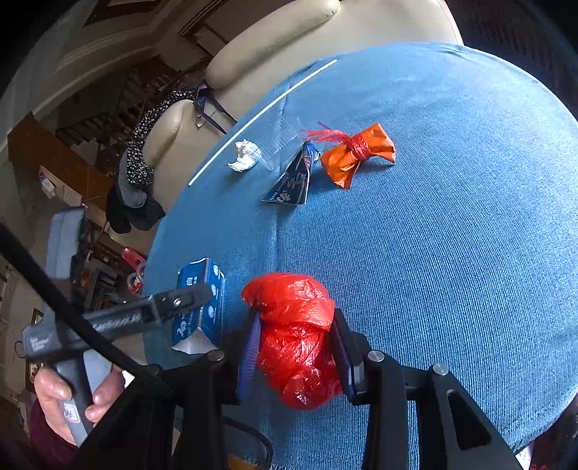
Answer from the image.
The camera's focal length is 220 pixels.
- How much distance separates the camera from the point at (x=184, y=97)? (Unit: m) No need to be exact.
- 0.73 m
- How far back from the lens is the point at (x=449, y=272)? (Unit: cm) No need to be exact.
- 11 cm
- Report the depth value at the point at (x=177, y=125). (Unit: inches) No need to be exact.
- 28 in
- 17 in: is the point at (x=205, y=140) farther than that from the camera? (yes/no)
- yes
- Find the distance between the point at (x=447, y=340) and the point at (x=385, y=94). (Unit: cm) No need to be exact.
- 30 cm
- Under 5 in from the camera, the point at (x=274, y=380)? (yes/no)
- yes
